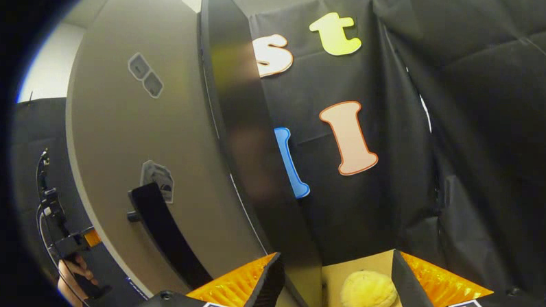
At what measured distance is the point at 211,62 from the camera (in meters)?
0.335

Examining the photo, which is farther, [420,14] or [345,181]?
[345,181]

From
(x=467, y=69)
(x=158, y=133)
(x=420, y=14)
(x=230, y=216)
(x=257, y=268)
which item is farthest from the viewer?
(x=420, y=14)

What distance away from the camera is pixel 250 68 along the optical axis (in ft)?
1.848

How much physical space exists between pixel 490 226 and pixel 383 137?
0.578 metres

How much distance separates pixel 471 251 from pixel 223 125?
93.5 centimetres

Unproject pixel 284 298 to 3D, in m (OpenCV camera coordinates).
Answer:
(-0.002, 0.305, 0.332)

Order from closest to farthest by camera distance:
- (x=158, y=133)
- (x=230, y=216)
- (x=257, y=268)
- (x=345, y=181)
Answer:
(x=257, y=268) < (x=158, y=133) < (x=230, y=216) < (x=345, y=181)

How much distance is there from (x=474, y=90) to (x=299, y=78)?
25.09 inches

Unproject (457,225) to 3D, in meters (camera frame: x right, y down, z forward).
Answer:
(0.682, 0.320, 0.578)

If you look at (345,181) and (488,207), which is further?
(345,181)

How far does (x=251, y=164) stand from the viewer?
0.412 meters

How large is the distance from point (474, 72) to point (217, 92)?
0.612 metres

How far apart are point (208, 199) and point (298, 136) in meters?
0.616

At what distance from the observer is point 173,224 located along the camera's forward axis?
16.0 centimetres

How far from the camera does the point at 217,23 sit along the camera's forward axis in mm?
374

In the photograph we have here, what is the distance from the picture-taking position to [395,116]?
761 mm

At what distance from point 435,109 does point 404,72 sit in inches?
9.31

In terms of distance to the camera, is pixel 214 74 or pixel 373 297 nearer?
pixel 214 74

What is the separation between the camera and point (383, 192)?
796 mm

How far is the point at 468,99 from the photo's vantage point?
0.425m

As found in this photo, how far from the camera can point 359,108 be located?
79.9cm

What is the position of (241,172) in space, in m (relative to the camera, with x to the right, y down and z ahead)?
(-0.052, 0.034, 0.356)
